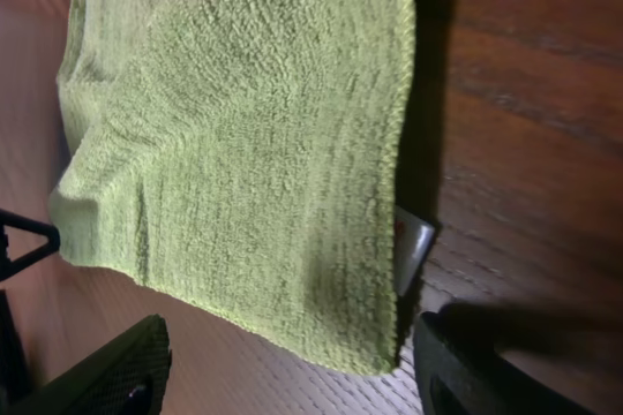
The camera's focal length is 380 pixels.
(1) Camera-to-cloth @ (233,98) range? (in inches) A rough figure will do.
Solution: ~6 inches
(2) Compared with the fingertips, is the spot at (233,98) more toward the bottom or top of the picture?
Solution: top
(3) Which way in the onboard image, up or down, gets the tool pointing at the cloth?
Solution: up
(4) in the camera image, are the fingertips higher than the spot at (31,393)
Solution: yes
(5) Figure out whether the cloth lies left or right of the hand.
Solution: left
